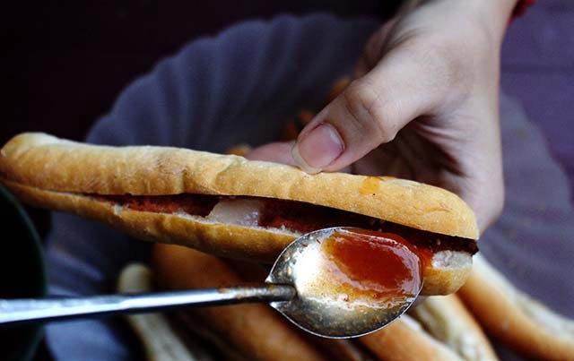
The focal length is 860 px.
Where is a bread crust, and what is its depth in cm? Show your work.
Location: (217, 235)
Edges: (5, 184), (465, 278)
Apparent size = sqrt((465 - 5)**2 + (278 - 184)**2) = 470 px
True size ~ 14.4 cm
Depth = focal length * true size / apparent size = 860 * 14.4 / 470 = 26.3 cm
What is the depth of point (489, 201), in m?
0.319
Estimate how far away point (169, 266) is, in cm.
35.5
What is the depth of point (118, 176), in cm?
27.3
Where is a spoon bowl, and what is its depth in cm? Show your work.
Location: (321, 300)
Edges: (276, 261), (378, 329)
Apparent size = sqrt((378 - 276)**2 + (329 - 261)**2) = 123 px
True size ~ 3.5 cm
Depth = focal length * true size / apparent size = 860 * 3.5 / 123 = 24.5 cm
